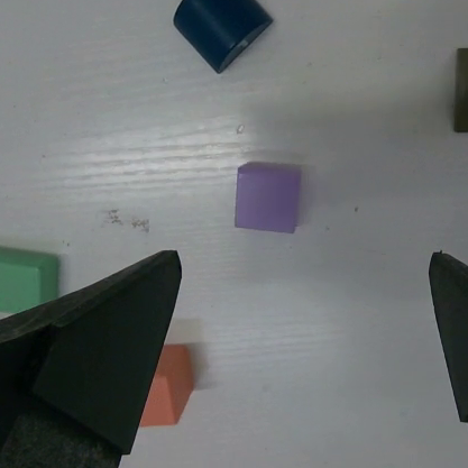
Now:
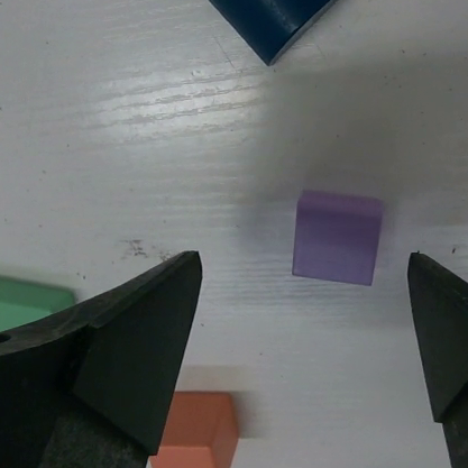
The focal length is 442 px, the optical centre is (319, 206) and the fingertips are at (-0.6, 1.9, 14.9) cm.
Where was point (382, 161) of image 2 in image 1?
[299, 141]
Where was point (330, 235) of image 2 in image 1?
[263, 193]
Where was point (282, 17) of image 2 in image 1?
[224, 37]
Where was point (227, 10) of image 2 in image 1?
[188, 34]
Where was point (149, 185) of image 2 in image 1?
[126, 165]
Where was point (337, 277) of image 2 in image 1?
[269, 228]
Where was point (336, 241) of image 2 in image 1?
[267, 198]
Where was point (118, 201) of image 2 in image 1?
[101, 178]
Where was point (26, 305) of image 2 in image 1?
[19, 264]
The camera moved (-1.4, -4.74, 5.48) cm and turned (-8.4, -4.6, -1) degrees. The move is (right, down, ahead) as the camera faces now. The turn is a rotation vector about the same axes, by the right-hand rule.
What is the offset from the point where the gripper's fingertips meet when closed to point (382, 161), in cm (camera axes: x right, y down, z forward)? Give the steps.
Same point in image 1: (299, 141)
Lens distortion: small
With the camera's turn undone = (299, 141) rotated by (8.4, 4.6, 1) degrees = (336, 73)
Disparity in y = 73 - 161 = -88 px
Pixels from centre = 73 - 206 = -133 px
Depth = (focal length * move down - pixels from centre * move ahead) / disparity = (442 * (-4.74) - (-133) * 5.48) / (-88) = (-2095.08 - (-728.84)) / (-88) = -1366.24 / (-88) = 15.5 cm
Right of the camera = (x - centre x) * depth / focal length = (382 - 319) * 15.5 / 442 = 2.2 cm
Down from the camera = (y - centre y) * depth / focal length = (161 - 206) * 15.5 / 442 = -1.6 cm
From the fingertips = (right, down, depth) - fingertips = (2.2, -1.6, 15.5) - (-0.6, 1.9, 14.9) = (2.8, -3.5, 0.6) cm
Is that point where the fingertips would close? no
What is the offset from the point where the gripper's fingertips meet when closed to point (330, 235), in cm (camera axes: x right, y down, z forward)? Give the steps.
Same point in image 1: (263, 193)
Lens distortion: small
With the camera's turn undone = (263, 193) rotated by (8.4, 4.6, 1) degrees = (299, 127)
Disparity in y = 127 - 235 = -108 px
Pixels from centre = 127 - 206 = -79 px
Depth = (focal length * move down - pixels from centre * move ahead) / disparity = (442 * (-4.74) - (-79) * 5.48) / (-108) = (-2095.08 - (-432.92)) / (-108) = -1662.16 / (-108) = 15.4 cm
Right of the camera = (x - centre x) * depth / focal length = (330 - 319) * 15.4 / 442 = 0.4 cm
Down from the camera = (y - centre y) * depth / focal length = (235 - 206) * 15.4 / 442 = 1.0 cm
From the fingertips = (right, down, depth) - fingertips = (0.4, 1.0, 15.4) - (-0.6, 1.9, 14.9) = (1.0, -0.9, 0.5) cm
Is that point where the fingertips would close? maybe
